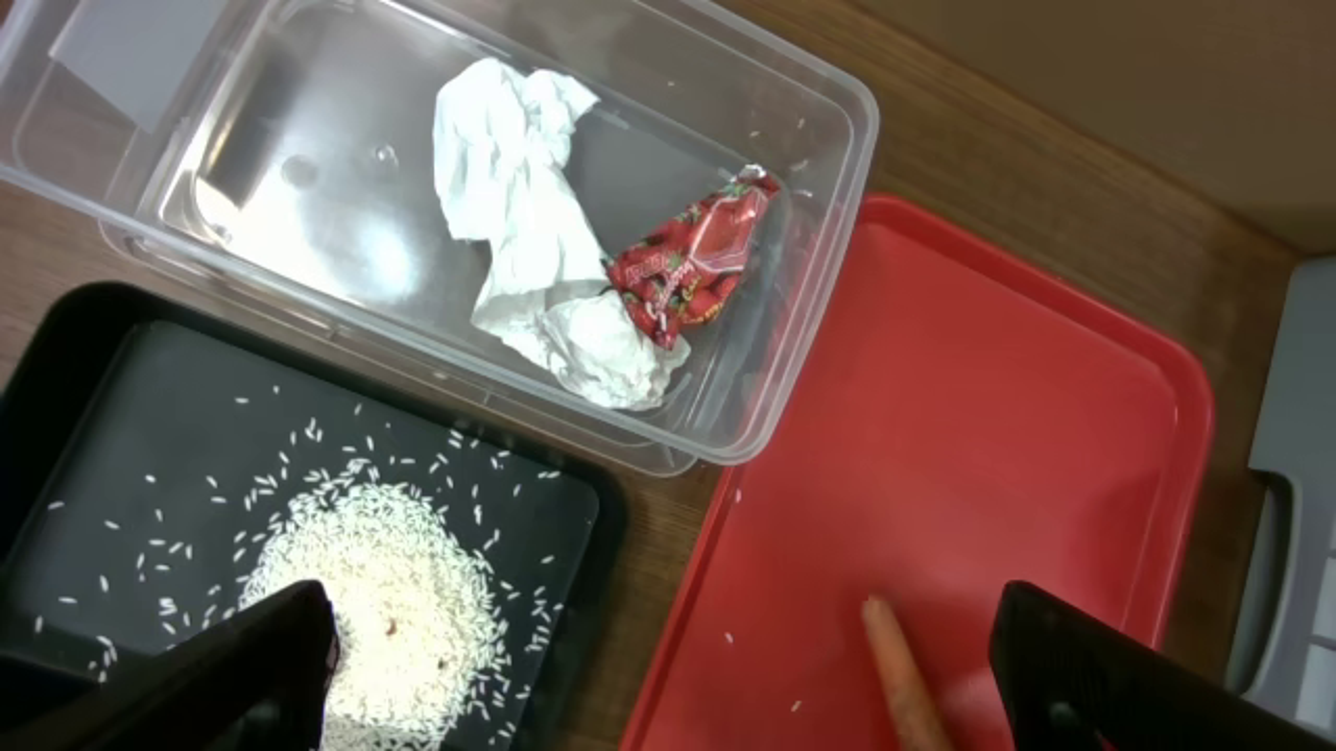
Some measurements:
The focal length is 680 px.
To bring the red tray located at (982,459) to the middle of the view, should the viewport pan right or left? right
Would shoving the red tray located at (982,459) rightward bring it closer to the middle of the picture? no
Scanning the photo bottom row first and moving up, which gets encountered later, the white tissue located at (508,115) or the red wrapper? the white tissue
